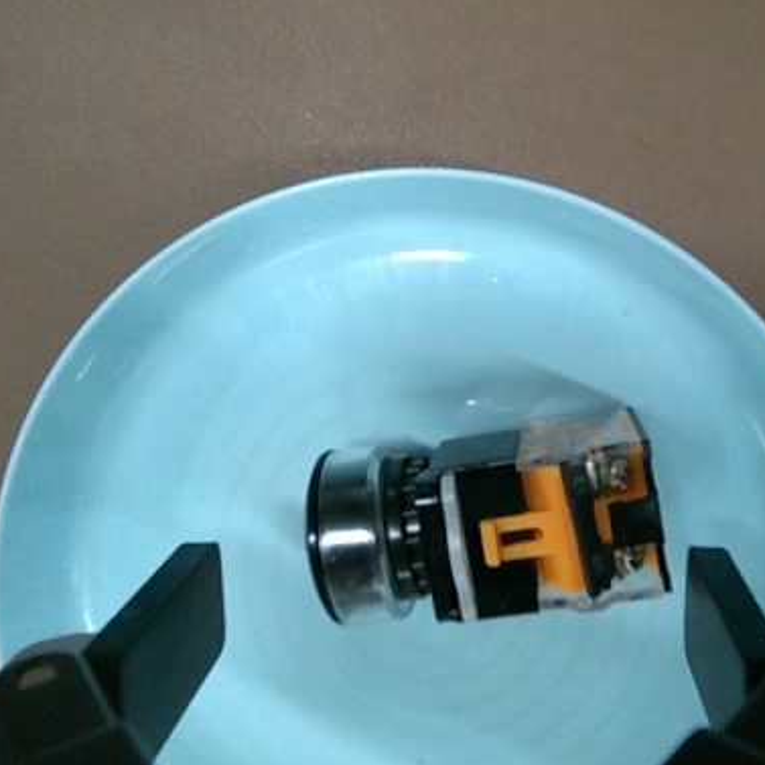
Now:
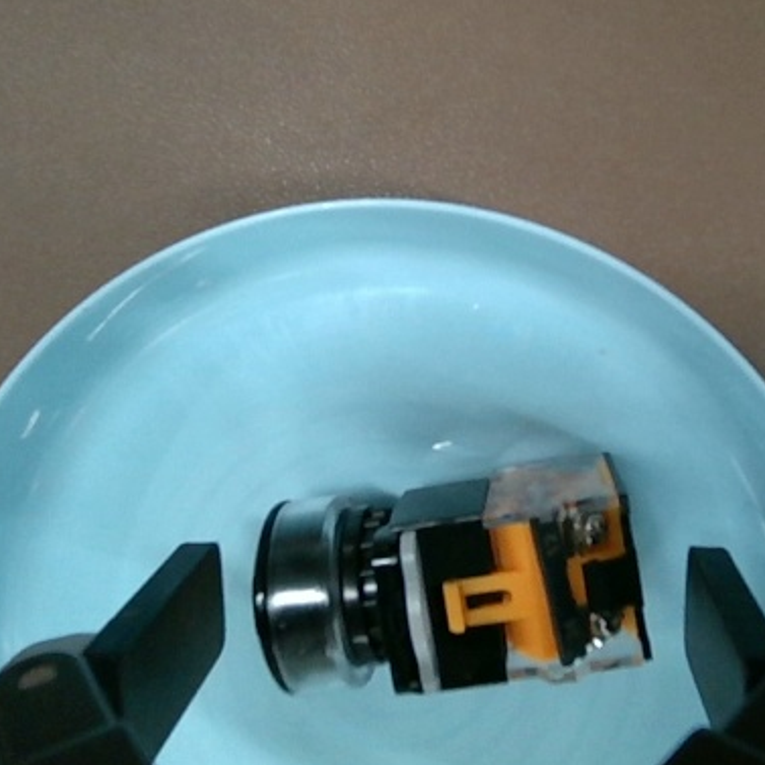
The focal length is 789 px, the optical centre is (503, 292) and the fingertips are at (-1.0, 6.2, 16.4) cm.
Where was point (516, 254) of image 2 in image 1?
[544, 220]
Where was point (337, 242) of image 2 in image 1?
[373, 210]
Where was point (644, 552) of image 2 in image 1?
[665, 494]
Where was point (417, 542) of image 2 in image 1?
[456, 483]
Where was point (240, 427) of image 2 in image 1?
[286, 383]
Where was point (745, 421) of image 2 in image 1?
[761, 379]
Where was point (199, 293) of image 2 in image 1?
[245, 259]
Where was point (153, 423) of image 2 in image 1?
[204, 381]
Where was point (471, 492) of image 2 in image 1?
[503, 441]
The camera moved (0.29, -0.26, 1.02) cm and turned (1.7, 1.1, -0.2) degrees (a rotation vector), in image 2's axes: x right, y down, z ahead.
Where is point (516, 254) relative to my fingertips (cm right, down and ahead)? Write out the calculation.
Same point in image 1: (544, 220)
Lens distortion: small
With the camera's turn undone = (544, 220) rotated by (-1.7, -1.1, 0.2) degrees = (529, 244)
Shift in x = 529 − 516 = 13 px
Pixels from centre = 529 − 503 = 26 px
Depth = (focal length × move right − pixels from centre × move ahead) ÷ shift = (789 × 0.29 − 26 × 1.02) ÷ 13 = (228.81 − 26.52) ÷ 13 = 202.29 ÷ 13 = 15.6 cm
Right of the camera = (x − centre x) × depth ÷ focal length = (516 − 503) × 15.6 ÷ 789 = 0.3 cm
Down from the camera = (y − centre y) × depth ÷ focal length = (254 − 292) × 15.6 ÷ 789 = -0.8 cm
From the fingertips = (right, down, depth) − fingertips = (0.3, -0.8, 15.6) − (-1.0, 6.2, 16.4) = (1.3, -7.0, -0.8) cm
Between the fingers? no
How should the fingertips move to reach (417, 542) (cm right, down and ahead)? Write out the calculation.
Same point in image 1: (456, 483)
Lens distortion: small
With the camera's turn undone = (456, 483) rotated by (-1.7, -1.1, 0.2) degrees = (440, 508)
Shift in y = 508 − 542 = -34 px
Pixels from centre = 508 − 292 = 216 px
Depth = (focal length × move down − pixels from centre × move ahead) ÷ shift = (789 × (-0.26) − 216 × 1.02) ÷ (-34) = (-205.14 − 220.32) ÷ (-34) = -425.46 ÷ (-34) = 12.5 cm
Right of the camera = (x − centre x) × depth ÷ focal length = (417 − 503) × 12.5 ÷ 789 = -1.4 cm
Down from the camera = (y − centre y) × depth ÷ focal length = (542 − 292) × 12.5 ÷ 789 = 4.0 cm
From the fingertips = (right, down, depth) − fingertips = (-1.4, 4.0, 12.5) − (-1.0, 6.2, 16.4) = (-0.4, -2.2, -3.9) cm
Between the fingers? no
